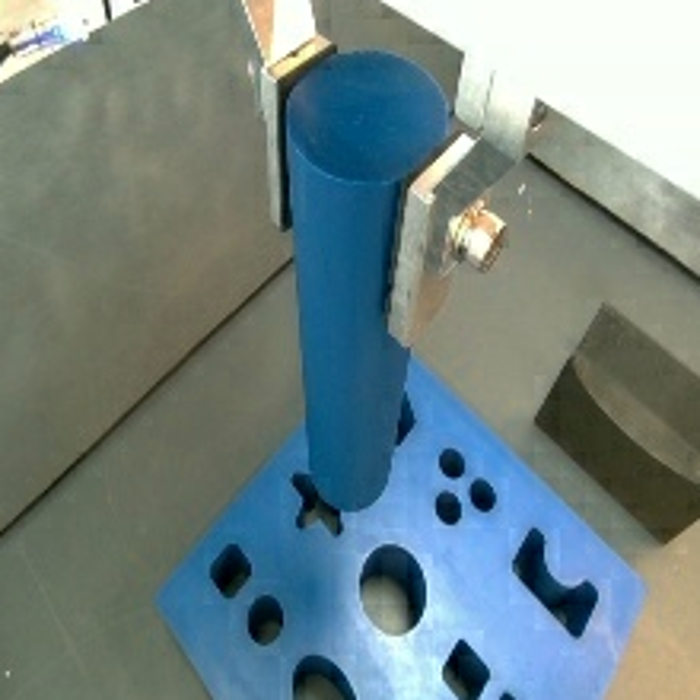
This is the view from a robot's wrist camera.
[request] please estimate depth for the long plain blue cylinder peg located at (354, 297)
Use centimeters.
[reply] 13.8 cm
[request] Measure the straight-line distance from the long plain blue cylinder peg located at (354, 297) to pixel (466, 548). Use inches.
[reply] 9.5 in
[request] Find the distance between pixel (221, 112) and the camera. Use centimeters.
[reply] 44.8 cm
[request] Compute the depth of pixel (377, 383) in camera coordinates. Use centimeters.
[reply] 16.5 cm
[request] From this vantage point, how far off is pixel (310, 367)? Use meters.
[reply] 0.170 m
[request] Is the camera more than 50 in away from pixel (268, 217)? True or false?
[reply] false
